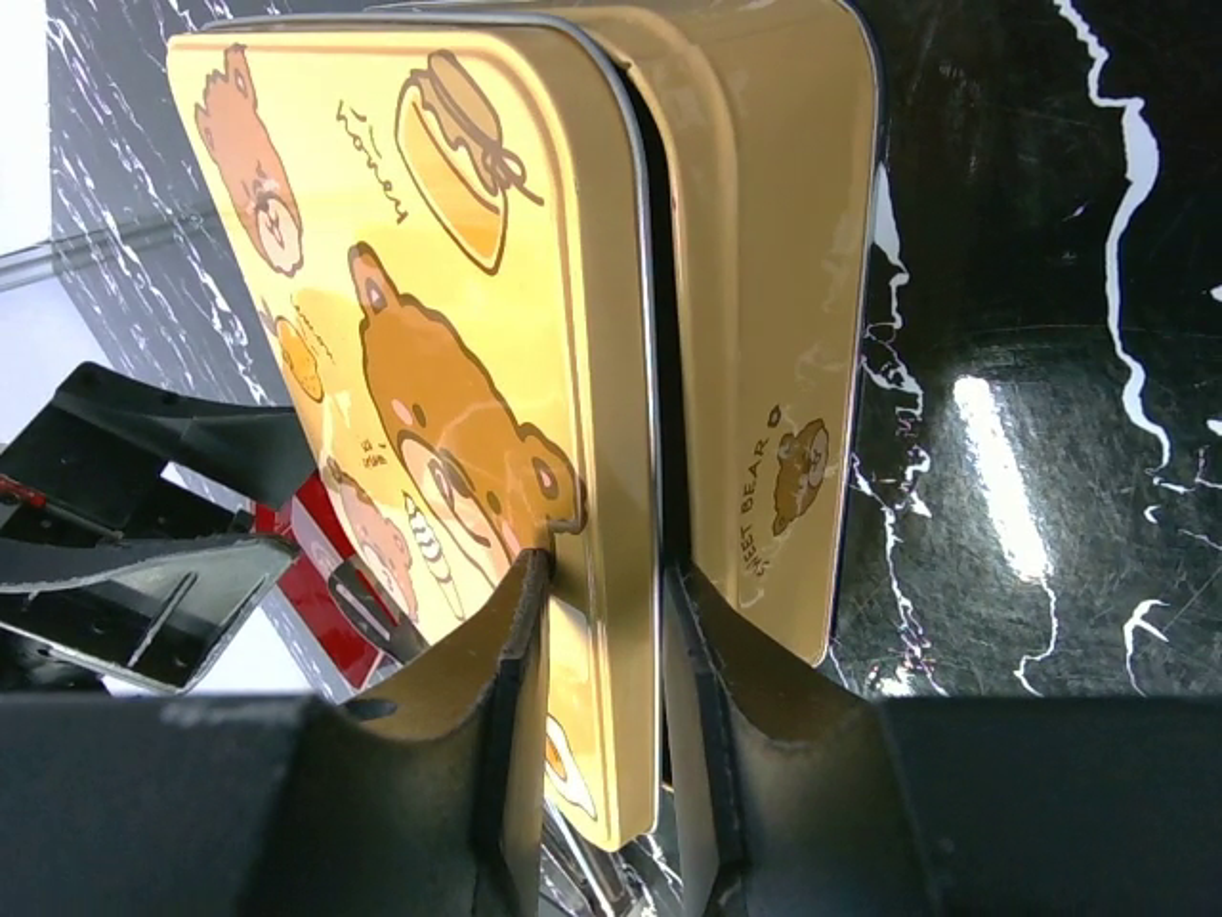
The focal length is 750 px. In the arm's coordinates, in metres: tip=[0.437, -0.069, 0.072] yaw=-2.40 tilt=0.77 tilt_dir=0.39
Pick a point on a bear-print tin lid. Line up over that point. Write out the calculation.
Bear-print tin lid: at (421, 383)
Where the gripper would land: (609, 564)
Offset right in the picture ≈ -0.050 m
Offset up in the picture ≈ 0.024 m
Picture right, in the arm's axes = (cos(yaw), sin(yaw)) = (cos(-2.40), sin(-2.40)) = (-0.737, -0.675)
Picture up, in the arm's axes = (-sin(yaw), cos(yaw)) = (0.675, -0.737)
Move = offset right × picture right + offset up × picture up = -0.050 × (-0.737, -0.675) + 0.024 × (0.675, -0.737) = (0.053, 0.016) m
New position = tip + move = (0.437, -0.069) + (0.053, 0.016) = (0.490, -0.053) m
Length of the move = √(0.053² + 0.016²) = 0.055 m
Already lined up (within 0.02 m)? 0.055 ≥ 0.02, so no
